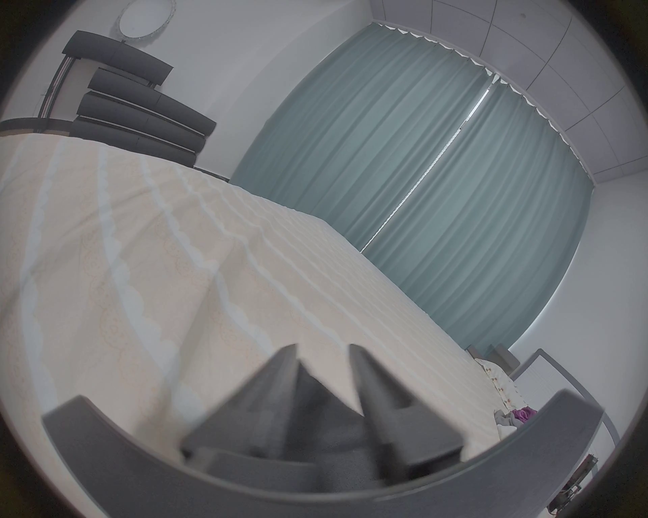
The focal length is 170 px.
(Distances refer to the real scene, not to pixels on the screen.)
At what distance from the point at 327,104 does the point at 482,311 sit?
2.35 m

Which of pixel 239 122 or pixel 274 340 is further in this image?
pixel 239 122

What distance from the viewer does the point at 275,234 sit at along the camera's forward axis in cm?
35.7

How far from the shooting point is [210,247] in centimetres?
17.8

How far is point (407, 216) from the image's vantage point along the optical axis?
1.26 m

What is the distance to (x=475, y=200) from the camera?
106.7cm

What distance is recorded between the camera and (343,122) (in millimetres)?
1336

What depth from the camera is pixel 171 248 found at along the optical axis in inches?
5.30

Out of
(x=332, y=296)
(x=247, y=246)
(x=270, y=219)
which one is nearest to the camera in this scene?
(x=247, y=246)

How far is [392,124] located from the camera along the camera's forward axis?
120.1 cm

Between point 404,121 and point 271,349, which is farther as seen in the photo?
point 404,121

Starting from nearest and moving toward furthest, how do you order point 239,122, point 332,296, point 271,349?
point 271,349
point 332,296
point 239,122

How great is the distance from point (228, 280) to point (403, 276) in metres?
1.35

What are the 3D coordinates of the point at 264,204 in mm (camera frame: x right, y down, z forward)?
(-182, -168, 510)

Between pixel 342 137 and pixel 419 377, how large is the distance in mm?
1703

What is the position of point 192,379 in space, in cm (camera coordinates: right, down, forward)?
(-7.5, 6.9, 7.3)

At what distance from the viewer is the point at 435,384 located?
0.26 meters

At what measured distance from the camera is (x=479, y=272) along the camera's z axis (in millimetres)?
1112

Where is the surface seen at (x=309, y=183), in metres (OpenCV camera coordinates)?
(-0.133, -0.679, 1.496)

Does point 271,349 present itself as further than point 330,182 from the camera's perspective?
No

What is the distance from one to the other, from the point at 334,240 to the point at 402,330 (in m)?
0.53

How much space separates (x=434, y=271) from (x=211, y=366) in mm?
1471

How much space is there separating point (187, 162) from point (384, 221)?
184.2cm
